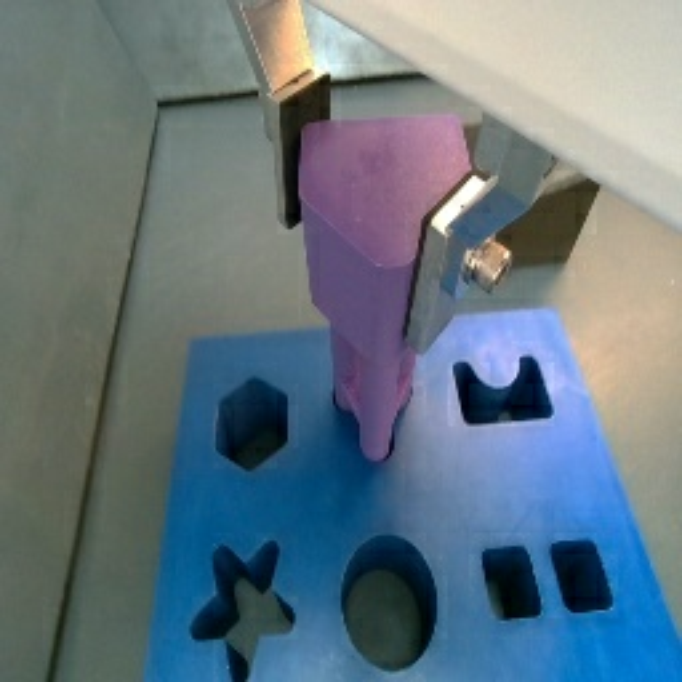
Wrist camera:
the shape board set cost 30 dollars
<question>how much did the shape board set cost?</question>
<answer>30 dollars</answer>
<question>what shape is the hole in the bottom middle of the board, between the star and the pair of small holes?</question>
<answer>an oval</answer>
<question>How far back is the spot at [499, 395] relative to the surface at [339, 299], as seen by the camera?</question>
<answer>0.092 m</answer>
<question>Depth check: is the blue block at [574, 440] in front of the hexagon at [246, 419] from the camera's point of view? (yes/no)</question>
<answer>yes</answer>
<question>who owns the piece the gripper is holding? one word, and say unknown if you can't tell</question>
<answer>unknown</answer>
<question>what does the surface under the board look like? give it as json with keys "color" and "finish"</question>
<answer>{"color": "grey", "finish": "smooth"}</answer>
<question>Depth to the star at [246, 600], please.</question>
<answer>0.233 m</answer>
